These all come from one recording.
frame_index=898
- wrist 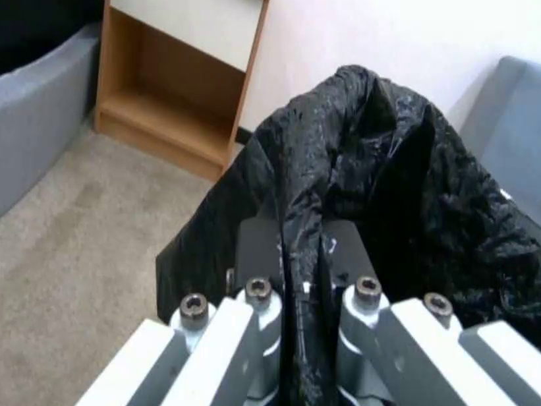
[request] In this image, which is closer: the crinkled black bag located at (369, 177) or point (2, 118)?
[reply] the crinkled black bag located at (369, 177)
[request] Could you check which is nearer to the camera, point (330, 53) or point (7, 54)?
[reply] point (7, 54)
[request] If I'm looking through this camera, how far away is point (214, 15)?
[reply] 31.8 inches
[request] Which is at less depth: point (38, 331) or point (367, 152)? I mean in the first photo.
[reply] point (367, 152)
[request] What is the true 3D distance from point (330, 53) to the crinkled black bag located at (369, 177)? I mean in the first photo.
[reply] 41.9 inches
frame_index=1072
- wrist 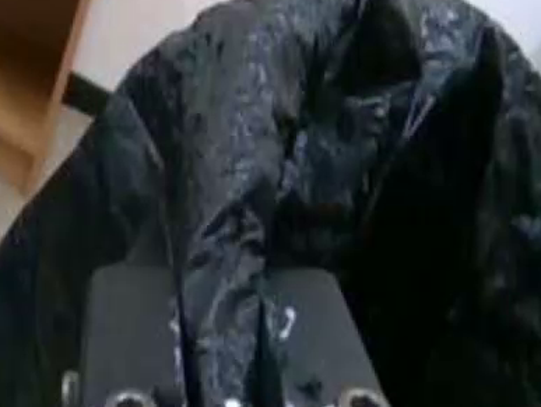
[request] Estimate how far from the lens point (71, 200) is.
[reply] 5.4 inches
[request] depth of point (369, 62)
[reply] 7.0 inches
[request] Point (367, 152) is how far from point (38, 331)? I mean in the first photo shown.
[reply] 21.6 inches
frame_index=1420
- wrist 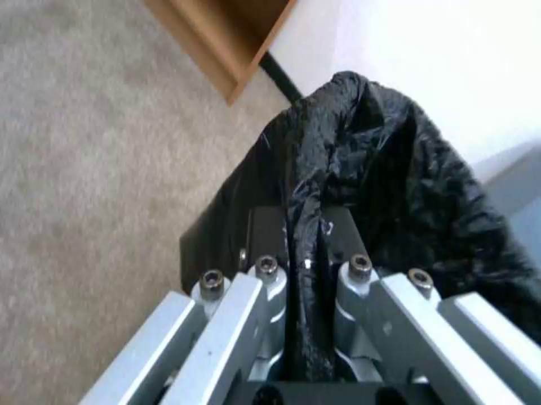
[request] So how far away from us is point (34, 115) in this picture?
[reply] 14.6 inches
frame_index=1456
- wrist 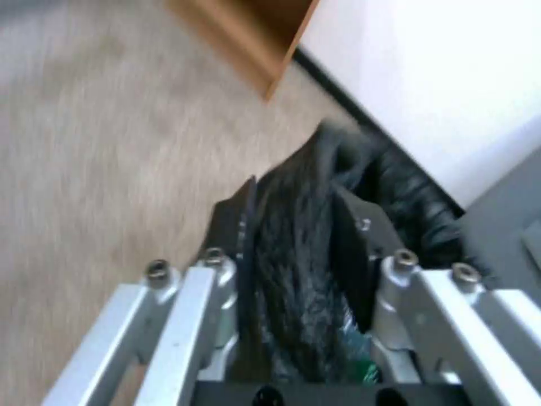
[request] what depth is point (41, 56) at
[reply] 16.9 inches
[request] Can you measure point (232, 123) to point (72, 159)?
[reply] 12.3 inches
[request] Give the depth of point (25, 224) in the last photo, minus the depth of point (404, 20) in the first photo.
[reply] -31.8 inches
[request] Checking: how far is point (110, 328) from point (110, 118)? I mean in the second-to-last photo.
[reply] 10.4 inches
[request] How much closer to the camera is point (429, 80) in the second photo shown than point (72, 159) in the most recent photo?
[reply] 7.5 inches
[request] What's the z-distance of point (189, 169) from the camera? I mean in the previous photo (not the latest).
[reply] 20.6 inches
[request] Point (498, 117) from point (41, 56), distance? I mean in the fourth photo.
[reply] 47.5 inches
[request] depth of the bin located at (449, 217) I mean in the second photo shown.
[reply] 8.4 inches
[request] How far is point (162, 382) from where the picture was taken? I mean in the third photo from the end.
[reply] 3.6 inches
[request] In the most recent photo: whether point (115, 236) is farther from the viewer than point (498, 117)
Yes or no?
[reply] no
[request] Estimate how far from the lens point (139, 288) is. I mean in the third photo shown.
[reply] 14.5 inches
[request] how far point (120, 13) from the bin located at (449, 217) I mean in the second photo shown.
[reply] 42.0 inches
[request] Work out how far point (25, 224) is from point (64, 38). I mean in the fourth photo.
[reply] 11.5 inches
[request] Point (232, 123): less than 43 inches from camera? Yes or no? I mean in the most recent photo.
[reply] yes
